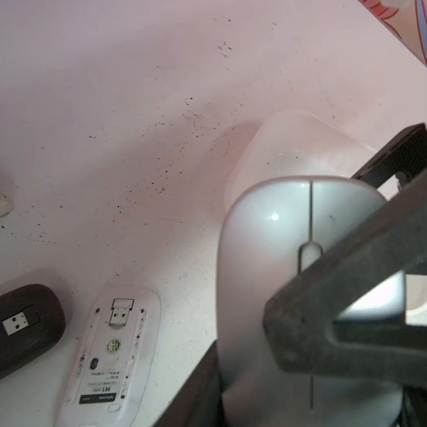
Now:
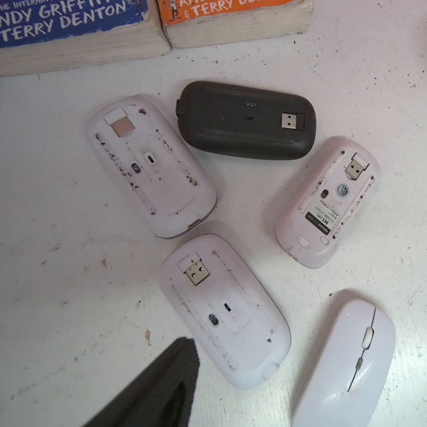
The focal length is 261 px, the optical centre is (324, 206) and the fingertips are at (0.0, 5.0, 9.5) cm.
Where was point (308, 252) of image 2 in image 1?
out of view
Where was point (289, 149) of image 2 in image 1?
[31, 349]
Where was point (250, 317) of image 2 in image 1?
out of view
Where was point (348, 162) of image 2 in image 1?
[109, 314]
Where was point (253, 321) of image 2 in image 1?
out of view
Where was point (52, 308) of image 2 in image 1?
out of view
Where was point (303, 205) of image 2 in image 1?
[72, 394]
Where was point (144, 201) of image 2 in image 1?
out of view
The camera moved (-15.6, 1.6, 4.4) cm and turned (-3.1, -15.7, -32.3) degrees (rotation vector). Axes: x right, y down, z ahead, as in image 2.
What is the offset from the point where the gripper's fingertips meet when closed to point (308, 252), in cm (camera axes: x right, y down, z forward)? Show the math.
Match in image 1: out of view, so can't triangulate
Estimated depth ≈ 20.6 cm
Right of the camera ≈ -1.3 cm
Down from the camera ≈ 3.4 cm
From the fingertips = (right, down, depth) - fingertips = (-1.3, 3.4, 20.6) - (0.0, 5.0, 9.5) = (-1.3, -1.6, 11.1) cm
Between the fingers? no
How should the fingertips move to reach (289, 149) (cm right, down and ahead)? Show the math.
Match in image 1: (31, 349)
Lens distortion: small
Corrected for the turn = (31, 349) rotated by (3.1, 15.7, 32.3) degrees = (139, 183)
Shift in x = 139 - 289 = -150 px
Pixels from centre = 139 - 324 = -185 px
Depth = (focal length × move right - pixels from centre × move ahead) / shift = (261 × (-15.6) - (-185) × 4.4) / (-150) = (-4071.6 - (-814)) / (-150) = -3257.6 / (-150) = 21.7 cm
Right of the camera ≈ -2.9 cm
Down from the camera ≈ -4.5 cm
From the fingertips = (right, down, depth) - fingertips = (-2.9, -4.5, 21.7) - (0.0, 5.0, 9.5) = (-2.9, -9.5, 12.2) cm
Between the fingers? no
